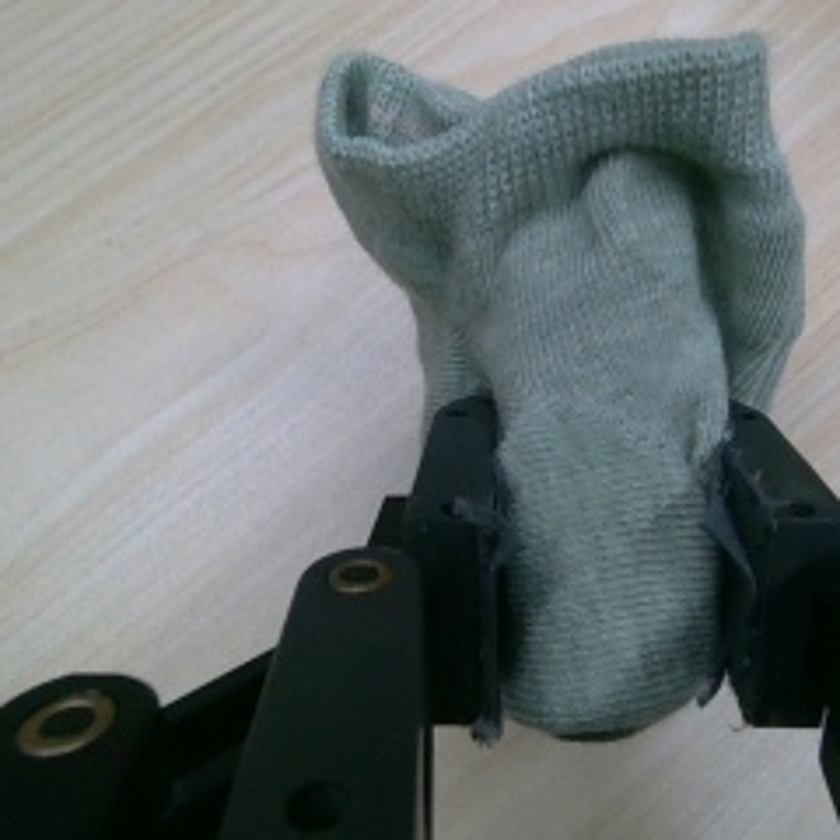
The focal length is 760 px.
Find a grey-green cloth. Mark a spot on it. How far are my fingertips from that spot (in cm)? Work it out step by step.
Where the fingertips would meet: pixel (597, 470), depth ≈ 11.4 cm
Grey-green cloth: pixel (572, 208), depth ≈ 9.7 cm
Forward = object depth − fingertip depth = 9.7 − 11.4 = -1.7 cm
Right of the fingertips ≈ -0.4 cm
Down from the fingertips ≈ -3.5 cm
Straight-line distance = √(forward² + right² + down²) = √((-1.7)² + (-0.4)² + (-3.5)²) = 3.9 cm
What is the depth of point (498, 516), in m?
0.086
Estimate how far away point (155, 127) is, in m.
0.189
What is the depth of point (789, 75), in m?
0.188
